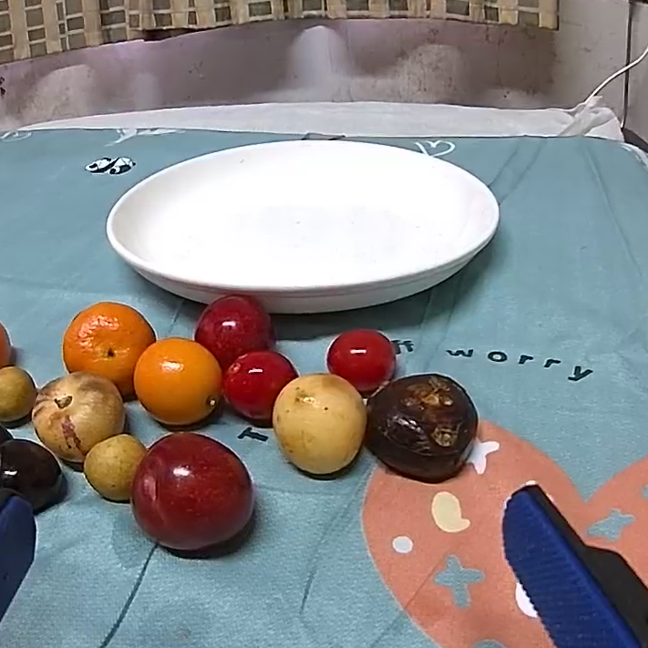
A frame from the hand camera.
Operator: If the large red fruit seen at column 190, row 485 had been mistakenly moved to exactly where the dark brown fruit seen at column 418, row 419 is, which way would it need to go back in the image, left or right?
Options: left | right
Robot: left
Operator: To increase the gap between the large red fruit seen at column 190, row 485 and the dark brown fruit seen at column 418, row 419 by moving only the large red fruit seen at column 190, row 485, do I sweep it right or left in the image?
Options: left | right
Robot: left
